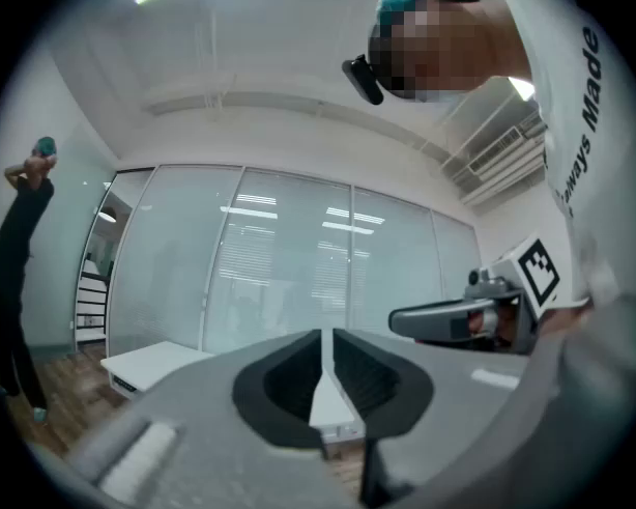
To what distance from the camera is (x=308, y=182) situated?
148.6 cm

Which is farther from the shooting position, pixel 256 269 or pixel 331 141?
pixel 331 141

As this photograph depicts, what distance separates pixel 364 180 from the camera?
164.3 centimetres

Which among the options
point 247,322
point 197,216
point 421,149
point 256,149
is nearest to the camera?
point 247,322

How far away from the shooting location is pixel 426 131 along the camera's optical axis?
62.14 inches

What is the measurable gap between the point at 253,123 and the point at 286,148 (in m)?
0.691

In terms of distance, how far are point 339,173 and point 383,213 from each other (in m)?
0.651

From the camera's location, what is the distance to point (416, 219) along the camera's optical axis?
5.486ft

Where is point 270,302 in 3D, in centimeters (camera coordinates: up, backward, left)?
(-36.1, -112.9, 35.6)

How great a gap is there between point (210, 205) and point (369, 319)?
1.728 m

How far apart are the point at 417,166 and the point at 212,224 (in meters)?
2.824

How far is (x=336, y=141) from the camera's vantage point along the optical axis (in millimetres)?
1759

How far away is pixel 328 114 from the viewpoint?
1801 mm

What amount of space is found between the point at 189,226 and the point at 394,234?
1964 millimetres

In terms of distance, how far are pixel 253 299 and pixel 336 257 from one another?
0.749 m

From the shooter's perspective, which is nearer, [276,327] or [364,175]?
[276,327]

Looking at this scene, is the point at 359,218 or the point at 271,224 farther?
the point at 359,218

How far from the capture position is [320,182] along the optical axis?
1.516m

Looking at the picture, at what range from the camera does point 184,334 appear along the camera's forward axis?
0.910m

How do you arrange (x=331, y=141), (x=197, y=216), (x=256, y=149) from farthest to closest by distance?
1. (x=331, y=141)
2. (x=256, y=149)
3. (x=197, y=216)

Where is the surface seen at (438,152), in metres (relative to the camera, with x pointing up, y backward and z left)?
(1.757, -2.012, -2.078)

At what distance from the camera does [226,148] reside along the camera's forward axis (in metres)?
1.423

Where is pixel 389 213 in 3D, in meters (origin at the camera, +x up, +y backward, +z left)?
(0.457, -1.599, -0.790)
